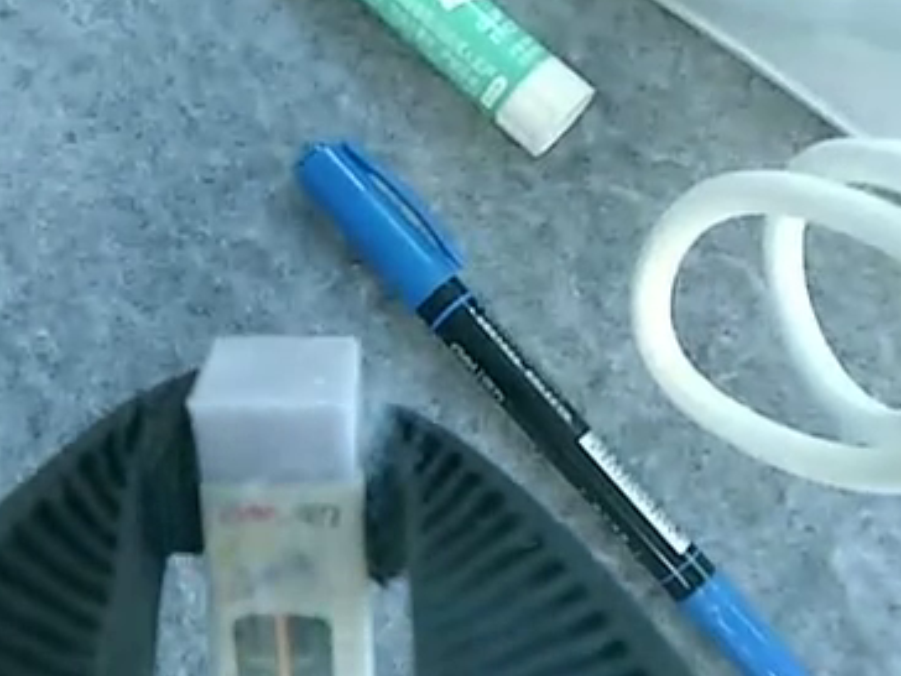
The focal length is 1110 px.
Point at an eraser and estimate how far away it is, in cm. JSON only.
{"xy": [278, 590], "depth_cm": 11.8}
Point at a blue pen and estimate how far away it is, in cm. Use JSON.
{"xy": [516, 377], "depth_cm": 22.1}
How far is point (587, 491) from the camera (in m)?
0.216
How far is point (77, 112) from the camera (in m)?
0.241
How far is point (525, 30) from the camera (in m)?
0.267
